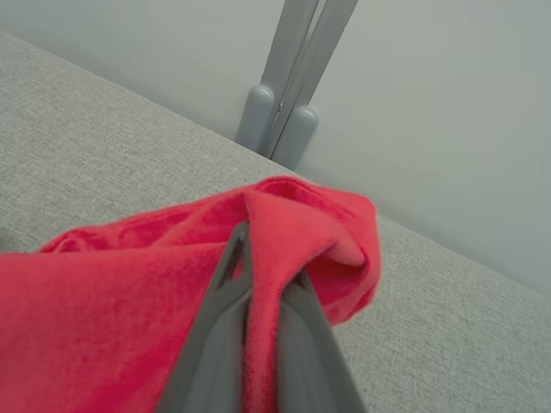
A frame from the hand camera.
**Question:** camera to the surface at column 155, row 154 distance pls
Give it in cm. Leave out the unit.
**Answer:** 25.3

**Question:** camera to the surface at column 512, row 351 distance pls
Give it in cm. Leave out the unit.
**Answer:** 25.7

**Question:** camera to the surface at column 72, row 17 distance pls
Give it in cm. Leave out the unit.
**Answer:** 46.7

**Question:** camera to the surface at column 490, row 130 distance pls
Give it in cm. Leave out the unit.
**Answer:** 39.9

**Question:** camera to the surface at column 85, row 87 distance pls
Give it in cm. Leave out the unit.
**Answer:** 27.5

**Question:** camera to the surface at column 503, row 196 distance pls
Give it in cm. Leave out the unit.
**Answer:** 44.0

